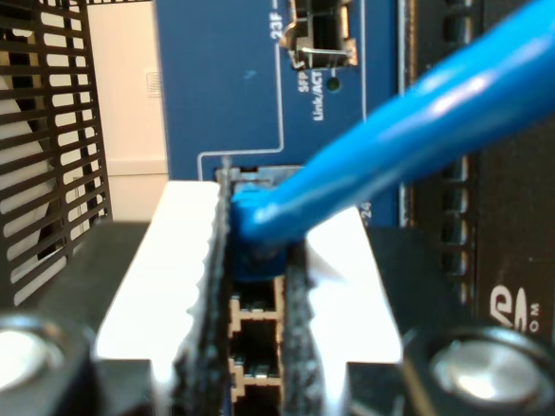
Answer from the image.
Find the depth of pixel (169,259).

8.3 cm.

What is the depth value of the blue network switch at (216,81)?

10.6 cm.

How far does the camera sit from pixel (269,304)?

12.1 cm.

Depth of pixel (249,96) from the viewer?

10.7 cm.

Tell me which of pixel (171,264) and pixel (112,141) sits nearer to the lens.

Pixel (171,264).

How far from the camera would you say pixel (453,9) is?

10.1 cm.

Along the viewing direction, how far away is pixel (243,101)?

10.7 cm.

